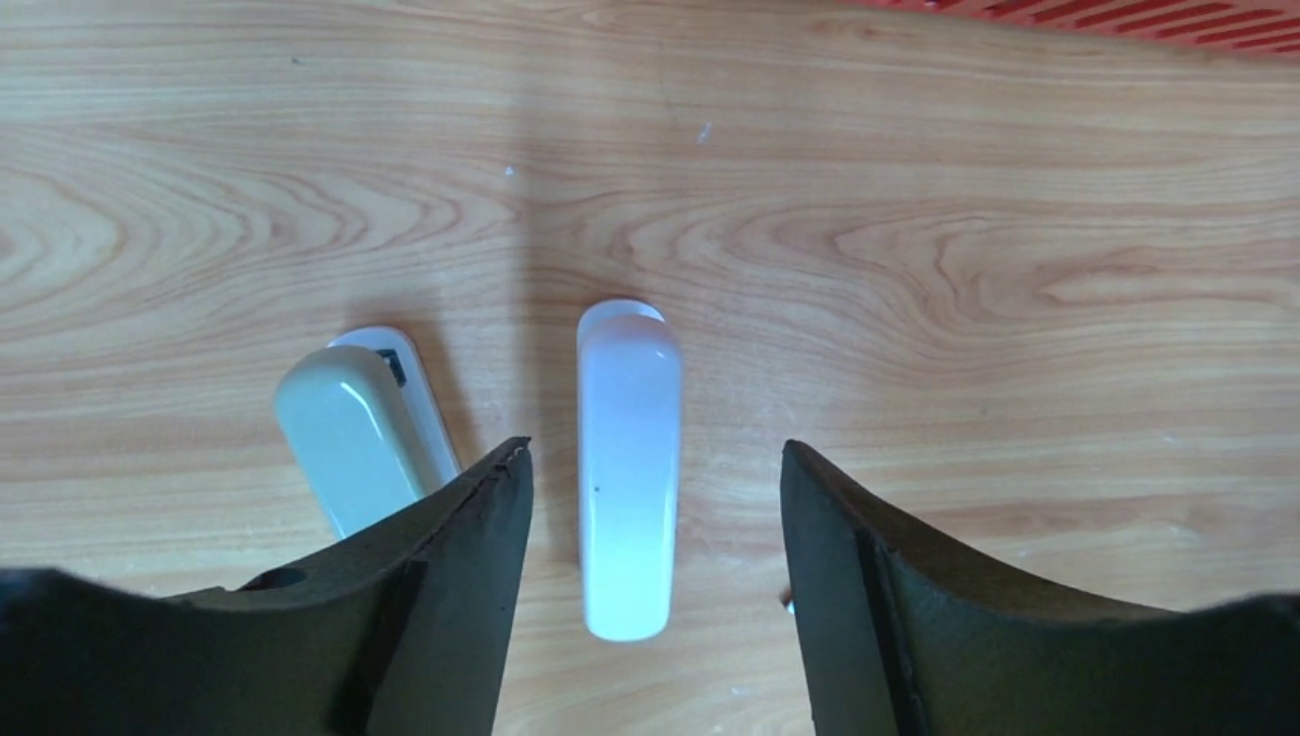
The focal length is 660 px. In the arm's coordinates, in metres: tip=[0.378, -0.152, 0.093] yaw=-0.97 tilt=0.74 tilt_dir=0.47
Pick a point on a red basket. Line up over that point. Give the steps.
Red basket: at (1253, 34)
Where the gripper would land: (641, 419)
Error right in the picture ~ 0.216 m
Error up in the picture ~ 0.125 m
Picture right, in the arm's axes = (cos(yaw), sin(yaw)) = (cos(-0.97), sin(-0.97)) = (0.565, -0.825)
Picture up, in the arm's axes = (-sin(yaw), cos(yaw)) = (0.825, 0.565)
Move = error right * picture right + error up * picture up = 0.216 * (0.565, -0.825) + 0.125 * (0.825, 0.565) = (0.225, -0.108) m
New position = tip + move = (0.378, -0.152) + (0.225, -0.108) = (0.603, -0.260) m
Distance to move = sqrt(0.225**2 + (-0.108)**2) = 0.250 m
Already lined up (within 0.02 m)? 0.250 >= 0.02, so no
